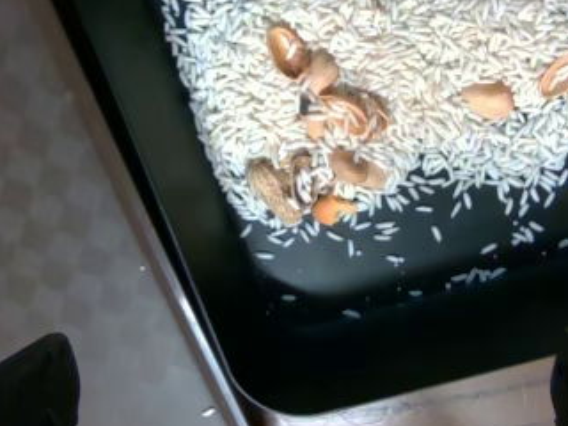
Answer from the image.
### Depth to the spot at pixel (474, 144), please. Report lengths in centimetres. Roughly is fine. Spell it out.
twenty centimetres

### What depth does the camera see the spot at pixel (15, 217) at? Report lengths in centimetres. Roughly is fine. Spell it out.
twenty-three centimetres

### Camera-to-spot at pixel (103, 203) range? Report lengths in centimetres. Roughly is fine. Spell it out.
twenty-two centimetres

### If you measured straight from the spot at pixel (474, 144) to the spot at pixel (267, 36) with a ruler, what would you get? Report lengths in centimetres. Roughly is fine. Spell it out.
eight centimetres

### Distance of the spot at pixel (380, 377) from the lens? Report lengths in centimetres. Roughly is fine. Spell it out.
twenty centimetres

### What is the true 3D distance from the spot at pixel (409, 158) to the spot at pixel (15, 217)? Report lengths in centimetres. Roughly is fine. Spell it out.
fifteen centimetres

